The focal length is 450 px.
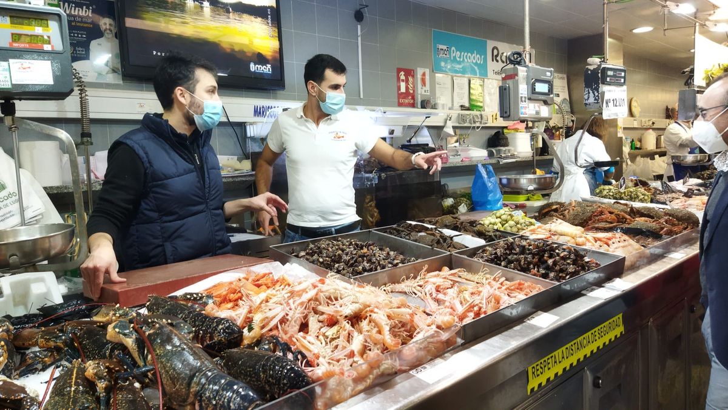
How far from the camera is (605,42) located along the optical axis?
3.79 m

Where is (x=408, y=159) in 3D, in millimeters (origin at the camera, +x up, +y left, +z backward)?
(307, -300, -3047)

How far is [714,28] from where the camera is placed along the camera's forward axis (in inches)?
252

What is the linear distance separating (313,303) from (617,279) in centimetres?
138

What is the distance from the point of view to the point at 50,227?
171 centimetres

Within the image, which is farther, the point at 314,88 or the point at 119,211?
the point at 314,88

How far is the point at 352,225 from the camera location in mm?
3174

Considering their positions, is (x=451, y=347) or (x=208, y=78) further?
(x=208, y=78)

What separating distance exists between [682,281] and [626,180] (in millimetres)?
3403

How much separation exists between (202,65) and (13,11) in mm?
911

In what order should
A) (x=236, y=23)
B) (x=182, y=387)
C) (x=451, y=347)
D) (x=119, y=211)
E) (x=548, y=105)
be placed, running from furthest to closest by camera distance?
1. (x=236, y=23)
2. (x=548, y=105)
3. (x=119, y=211)
4. (x=451, y=347)
5. (x=182, y=387)

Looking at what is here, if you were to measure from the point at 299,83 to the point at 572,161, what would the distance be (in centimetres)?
350

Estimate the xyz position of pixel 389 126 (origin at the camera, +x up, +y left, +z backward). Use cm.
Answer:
(91, -30, -522)

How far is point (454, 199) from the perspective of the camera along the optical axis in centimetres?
579

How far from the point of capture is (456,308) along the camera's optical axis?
1601 mm

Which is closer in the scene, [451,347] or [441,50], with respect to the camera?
[451,347]

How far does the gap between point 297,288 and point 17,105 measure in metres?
3.13

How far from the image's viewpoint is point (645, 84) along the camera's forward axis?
429 inches

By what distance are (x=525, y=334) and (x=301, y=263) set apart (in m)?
1.02

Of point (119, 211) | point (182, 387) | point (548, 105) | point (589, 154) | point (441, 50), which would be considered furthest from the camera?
point (441, 50)

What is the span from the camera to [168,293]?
179 centimetres

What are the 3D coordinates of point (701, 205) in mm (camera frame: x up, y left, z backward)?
(-5, -2811, -3766)

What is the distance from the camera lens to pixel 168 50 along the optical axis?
4.10 meters
